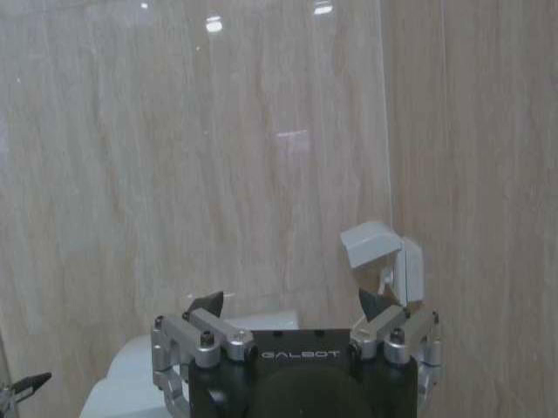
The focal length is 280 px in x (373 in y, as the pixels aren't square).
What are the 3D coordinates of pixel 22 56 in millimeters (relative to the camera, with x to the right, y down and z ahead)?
(-632, -286, 691)

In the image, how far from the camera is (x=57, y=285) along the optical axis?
2.406ft

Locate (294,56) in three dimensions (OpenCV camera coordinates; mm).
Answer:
(30, -282, 680)

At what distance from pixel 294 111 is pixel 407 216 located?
0.319 meters

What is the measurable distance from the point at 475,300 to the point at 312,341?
1.323 ft

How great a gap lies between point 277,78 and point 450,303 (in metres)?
0.509

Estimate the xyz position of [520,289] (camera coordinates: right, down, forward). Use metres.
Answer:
(0.296, 0.072, 0.351)

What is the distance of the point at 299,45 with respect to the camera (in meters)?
0.679

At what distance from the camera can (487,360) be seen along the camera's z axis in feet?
1.370

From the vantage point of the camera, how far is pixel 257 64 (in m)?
0.681

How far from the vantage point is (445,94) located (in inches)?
18.42

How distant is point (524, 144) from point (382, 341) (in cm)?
31.4

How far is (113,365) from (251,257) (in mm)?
345

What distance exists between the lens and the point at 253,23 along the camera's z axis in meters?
0.677

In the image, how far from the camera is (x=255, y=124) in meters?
0.692

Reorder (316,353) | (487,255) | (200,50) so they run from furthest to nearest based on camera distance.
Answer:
(200,50) → (487,255) → (316,353)

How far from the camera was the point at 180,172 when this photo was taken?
702 mm

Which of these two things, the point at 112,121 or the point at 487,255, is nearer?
the point at 487,255

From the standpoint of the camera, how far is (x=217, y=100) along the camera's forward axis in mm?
686

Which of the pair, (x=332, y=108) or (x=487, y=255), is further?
(x=332, y=108)

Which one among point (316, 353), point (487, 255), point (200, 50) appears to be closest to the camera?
point (316, 353)

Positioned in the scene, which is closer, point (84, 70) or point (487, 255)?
point (487, 255)

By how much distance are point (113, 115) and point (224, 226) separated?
0.337 meters
